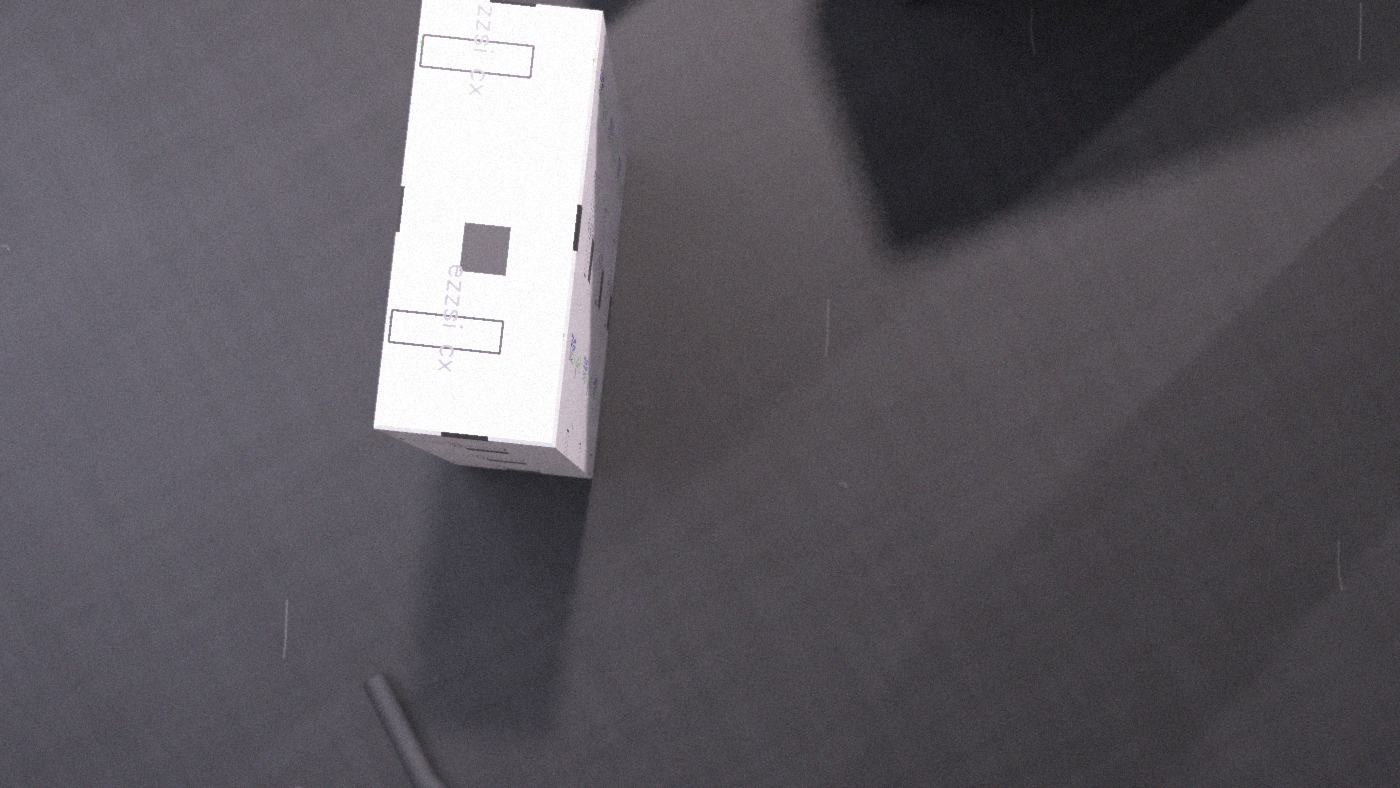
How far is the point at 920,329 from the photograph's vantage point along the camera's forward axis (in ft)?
2.175

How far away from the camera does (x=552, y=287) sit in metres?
0.493

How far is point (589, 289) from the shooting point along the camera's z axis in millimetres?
554

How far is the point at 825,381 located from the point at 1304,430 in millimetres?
126

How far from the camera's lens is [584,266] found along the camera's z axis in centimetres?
52.6

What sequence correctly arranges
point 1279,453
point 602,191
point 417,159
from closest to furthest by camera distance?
point 417,159 → point 602,191 → point 1279,453

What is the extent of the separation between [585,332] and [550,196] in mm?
66

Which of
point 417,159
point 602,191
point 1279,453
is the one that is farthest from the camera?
point 1279,453

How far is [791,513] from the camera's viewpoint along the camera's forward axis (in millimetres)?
660

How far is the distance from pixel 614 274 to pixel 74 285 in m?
0.142

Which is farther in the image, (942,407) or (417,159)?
(942,407)

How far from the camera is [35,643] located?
2.157ft

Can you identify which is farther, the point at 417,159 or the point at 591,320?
the point at 591,320

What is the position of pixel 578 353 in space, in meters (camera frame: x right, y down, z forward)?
(-0.026, -0.009, 0.538)

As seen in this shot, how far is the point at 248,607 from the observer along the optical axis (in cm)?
65.8

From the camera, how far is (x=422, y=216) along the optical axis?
0.494 meters

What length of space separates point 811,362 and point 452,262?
0.187 metres

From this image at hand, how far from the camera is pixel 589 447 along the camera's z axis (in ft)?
2.058

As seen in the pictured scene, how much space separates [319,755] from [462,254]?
0.684 ft

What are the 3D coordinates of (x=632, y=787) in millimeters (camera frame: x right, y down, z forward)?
(-17, 102, 655)

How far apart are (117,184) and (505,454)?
0.171m

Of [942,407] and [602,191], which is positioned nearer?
[602,191]

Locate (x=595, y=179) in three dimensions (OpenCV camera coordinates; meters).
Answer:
(-0.022, -0.045, 0.533)
